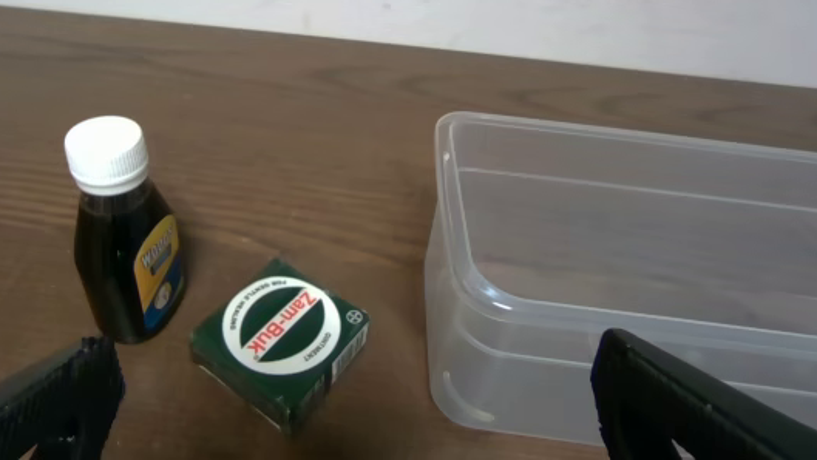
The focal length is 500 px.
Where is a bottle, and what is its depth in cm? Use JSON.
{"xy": [127, 238], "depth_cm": 21.5}
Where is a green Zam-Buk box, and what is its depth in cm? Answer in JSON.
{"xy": [277, 343], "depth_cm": 23.1}
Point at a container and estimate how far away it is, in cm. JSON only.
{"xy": [655, 235], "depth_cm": 31.5}
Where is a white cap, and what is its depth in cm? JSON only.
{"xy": [102, 142], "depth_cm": 20.1}
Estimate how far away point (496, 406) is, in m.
0.225
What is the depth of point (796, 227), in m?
0.303
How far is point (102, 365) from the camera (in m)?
0.090
